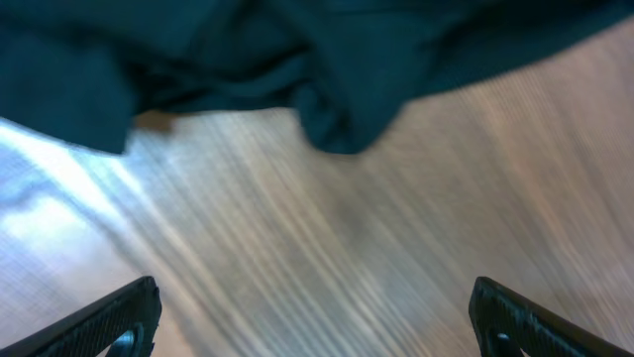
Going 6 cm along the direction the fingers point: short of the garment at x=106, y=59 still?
yes
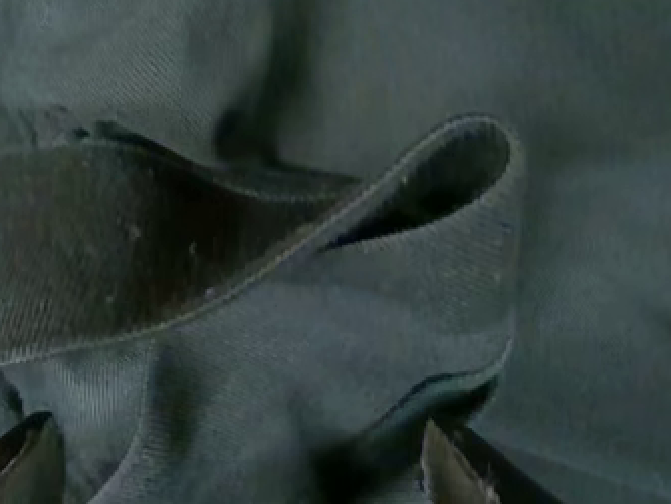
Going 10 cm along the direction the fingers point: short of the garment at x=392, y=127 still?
no
